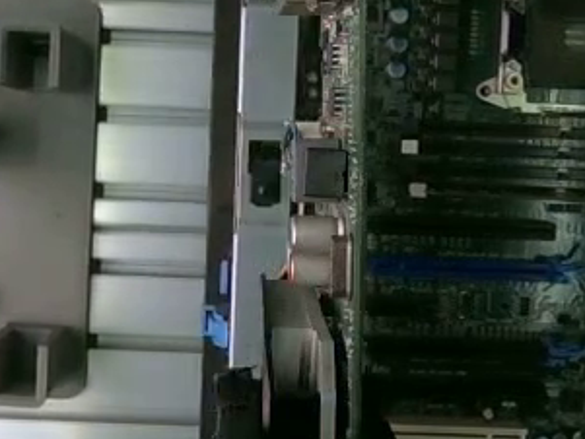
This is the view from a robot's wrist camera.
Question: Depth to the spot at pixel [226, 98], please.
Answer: 37.3 cm

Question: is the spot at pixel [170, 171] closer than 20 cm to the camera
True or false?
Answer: False

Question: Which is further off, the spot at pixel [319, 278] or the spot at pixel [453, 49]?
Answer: The spot at pixel [453, 49]

